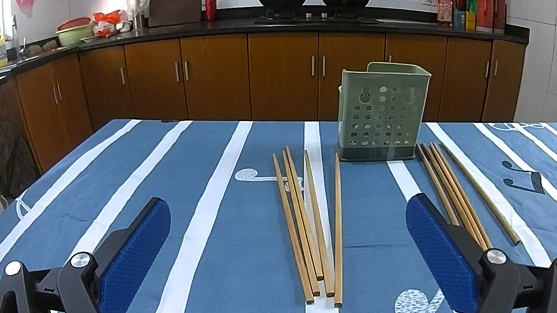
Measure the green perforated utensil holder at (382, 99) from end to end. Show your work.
Physical size: about 15.5 cm
Edges: (383, 159), (385, 62)
Apparent size = sqrt((385 - 383)^2 + (159 - 62)^2) = 97 px
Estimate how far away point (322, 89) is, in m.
1.579
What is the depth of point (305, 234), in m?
0.285
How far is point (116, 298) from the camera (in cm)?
6.1
